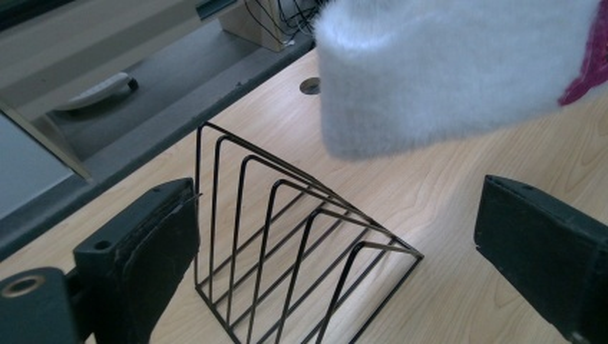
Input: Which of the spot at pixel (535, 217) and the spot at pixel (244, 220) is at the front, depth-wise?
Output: The spot at pixel (535, 217)
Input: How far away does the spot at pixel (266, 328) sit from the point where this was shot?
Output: 306 mm
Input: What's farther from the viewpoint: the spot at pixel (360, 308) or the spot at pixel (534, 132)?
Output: The spot at pixel (534, 132)
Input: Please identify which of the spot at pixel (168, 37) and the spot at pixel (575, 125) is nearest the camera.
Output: The spot at pixel (575, 125)
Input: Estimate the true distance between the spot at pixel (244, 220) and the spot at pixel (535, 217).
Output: 345 mm
